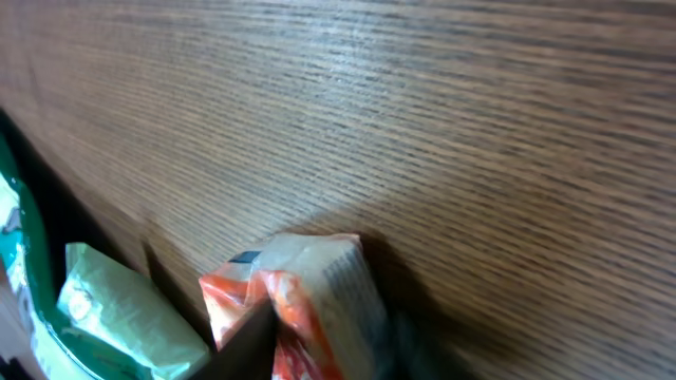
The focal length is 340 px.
Which is the more distant of point [105, 214] and point [674, 168]?
point [105, 214]
Point [361, 185] — depth (cm)? Digits only.
9.6
Does point [246, 346] lie beyond 8.4 centimeters of the camera?
No
